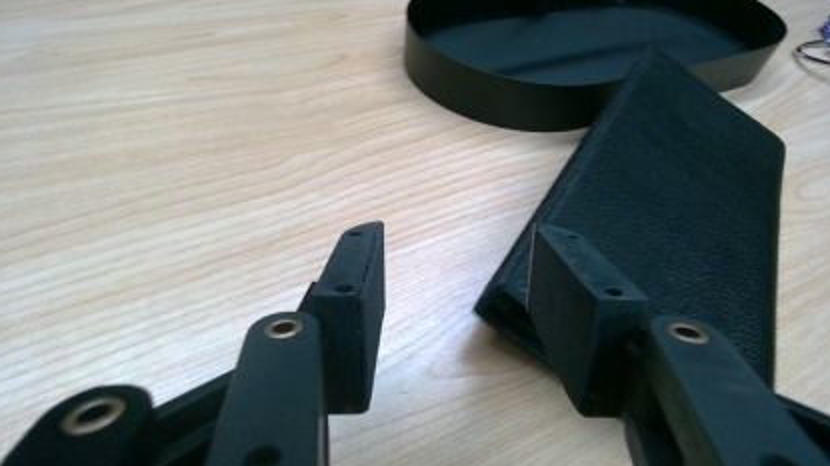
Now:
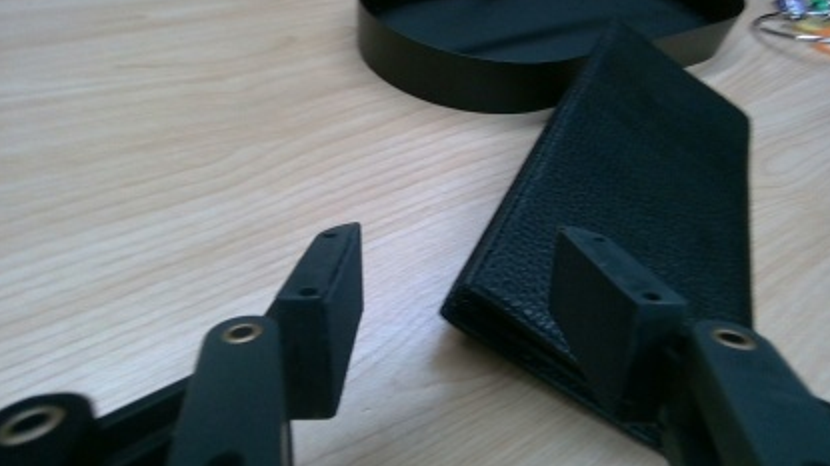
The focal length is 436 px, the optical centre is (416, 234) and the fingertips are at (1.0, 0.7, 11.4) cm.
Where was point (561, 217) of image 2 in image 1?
[590, 229]
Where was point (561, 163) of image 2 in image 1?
[591, 179]
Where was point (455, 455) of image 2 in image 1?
[482, 439]
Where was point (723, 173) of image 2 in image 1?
[752, 195]
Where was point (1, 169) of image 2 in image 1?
[93, 165]
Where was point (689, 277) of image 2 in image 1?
[711, 291]
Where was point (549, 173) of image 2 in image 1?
[579, 188]
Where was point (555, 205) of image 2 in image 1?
[584, 217]
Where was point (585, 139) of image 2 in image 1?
[615, 158]
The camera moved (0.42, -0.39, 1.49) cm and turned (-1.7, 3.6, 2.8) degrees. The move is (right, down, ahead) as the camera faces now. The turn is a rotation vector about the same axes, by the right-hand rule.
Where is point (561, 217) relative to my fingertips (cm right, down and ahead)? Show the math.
In image 1: (590, 229)
Lens distortion: small
With the camera's turn undone = (590, 229) rotated by (1.7, -3.6, -2.8) degrees = (558, 209)
Disparity in y = 209 - 217 = -8 px, too small to triangulate
Depth ≈ 14.8 cm
Right of the camera = (x - centre x) · depth / focal length = (561 - 416) · 14.8 / 436 = 4.9 cm
Down from the camera = (y - centre y) · depth / focal length = (217 - 234) · 14.8 / 436 = -0.6 cm
Offset = (right, down, depth) - fingertips = (4.9, -0.6, 14.8) - (1.0, 0.7, 11.4) = (3.9, -1.3, 3.4) cm
Between the fingers? no
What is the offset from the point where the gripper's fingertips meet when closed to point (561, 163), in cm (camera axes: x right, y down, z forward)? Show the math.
In image 1: (591, 179)
Lens distortion: small
With the camera's turn undone = (591, 179) rotated by (1.7, -3.6, -2.8) degrees = (558, 160)
Disparity in x = 558 - 561 = -3 px, too small to triangulate
Depth ≈ 16.6 cm
Right of the camera = (x - centre x) · depth / focal length = (561 - 416) · 16.6 / 436 = 5.5 cm
Down from the camera = (y - centre y) · depth / focal length = (163 - 234) · 16.6 / 436 = -2.7 cm
Offset = (right, down, depth) - fingertips = (5.5, -2.7, 16.6) - (1.0, 0.7, 11.4) = (4.5, -3.4, 5.2) cm
Between the fingers? no
